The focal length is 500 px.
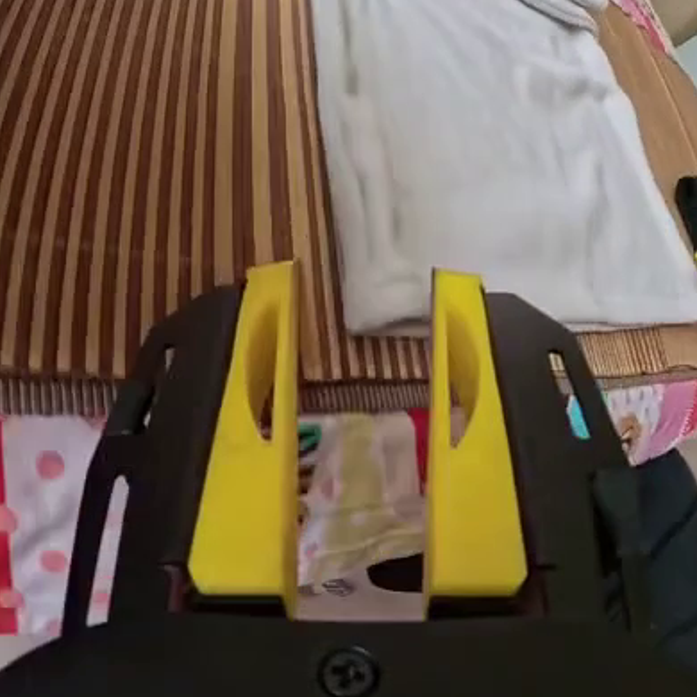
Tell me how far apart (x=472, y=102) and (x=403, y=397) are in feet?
0.74

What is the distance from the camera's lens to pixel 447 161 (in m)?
0.29

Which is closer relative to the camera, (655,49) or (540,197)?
(540,197)

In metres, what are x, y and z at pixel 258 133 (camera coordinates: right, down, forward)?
(-0.043, -0.098, 0.216)

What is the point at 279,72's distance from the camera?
0.769 feet

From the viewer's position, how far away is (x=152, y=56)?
19.1 centimetres

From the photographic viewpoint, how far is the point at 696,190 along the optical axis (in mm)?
681

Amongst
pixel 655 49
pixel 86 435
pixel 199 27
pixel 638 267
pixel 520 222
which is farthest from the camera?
pixel 655 49

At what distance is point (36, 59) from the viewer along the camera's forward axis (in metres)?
0.16

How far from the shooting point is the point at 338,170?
23.1cm

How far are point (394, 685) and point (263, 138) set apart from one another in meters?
0.22

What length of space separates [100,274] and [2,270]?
0.03 m

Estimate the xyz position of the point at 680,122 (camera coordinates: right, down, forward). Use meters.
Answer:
(0.723, -0.472, 0.871)

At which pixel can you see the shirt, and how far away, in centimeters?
[454, 86], 31.4 centimeters

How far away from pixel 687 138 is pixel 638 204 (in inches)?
25.89

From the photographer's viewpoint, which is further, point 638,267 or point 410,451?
point 638,267

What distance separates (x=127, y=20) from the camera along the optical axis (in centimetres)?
18.7

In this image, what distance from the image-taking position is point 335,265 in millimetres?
223
